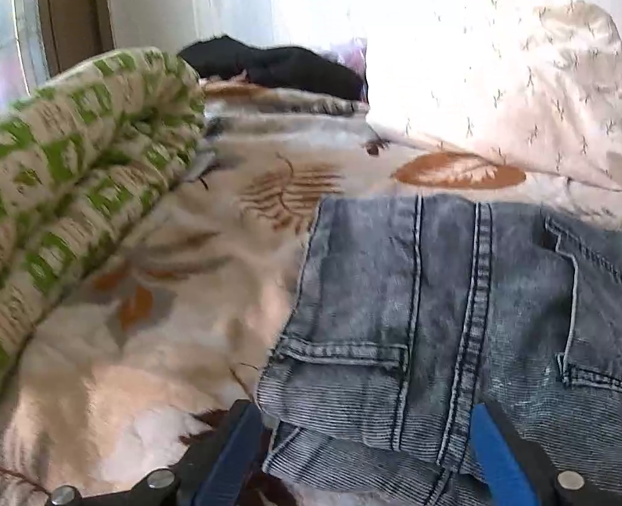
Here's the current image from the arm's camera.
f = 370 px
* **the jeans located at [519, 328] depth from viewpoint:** 14.9 centimetres
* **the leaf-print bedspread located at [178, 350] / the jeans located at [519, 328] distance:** 17.9 centimetres
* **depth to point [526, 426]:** 11.7 centimetres
